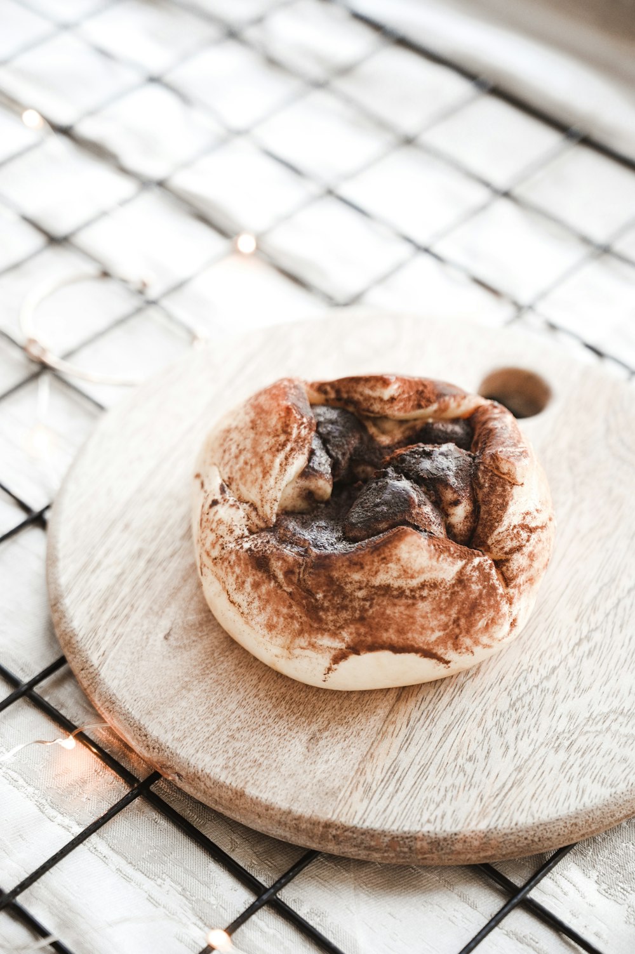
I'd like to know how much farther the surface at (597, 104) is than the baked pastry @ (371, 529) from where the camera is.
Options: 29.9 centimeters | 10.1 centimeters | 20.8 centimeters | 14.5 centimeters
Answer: 20.8 centimeters
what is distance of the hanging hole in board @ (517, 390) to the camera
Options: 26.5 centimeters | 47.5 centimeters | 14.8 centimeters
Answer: 47.5 centimeters
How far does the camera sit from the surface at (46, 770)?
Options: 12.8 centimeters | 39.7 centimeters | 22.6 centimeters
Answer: 39.7 centimeters
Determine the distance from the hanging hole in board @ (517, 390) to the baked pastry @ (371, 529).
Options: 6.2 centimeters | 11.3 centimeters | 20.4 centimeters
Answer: 11.3 centimeters
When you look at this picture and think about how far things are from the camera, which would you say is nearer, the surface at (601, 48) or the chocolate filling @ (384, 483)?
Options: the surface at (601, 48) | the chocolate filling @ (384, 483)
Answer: the chocolate filling @ (384, 483)
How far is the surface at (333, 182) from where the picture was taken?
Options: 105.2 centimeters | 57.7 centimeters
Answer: 57.7 centimeters
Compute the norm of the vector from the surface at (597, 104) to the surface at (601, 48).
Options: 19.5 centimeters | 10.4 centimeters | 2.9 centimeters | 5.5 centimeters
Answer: 2.9 centimeters
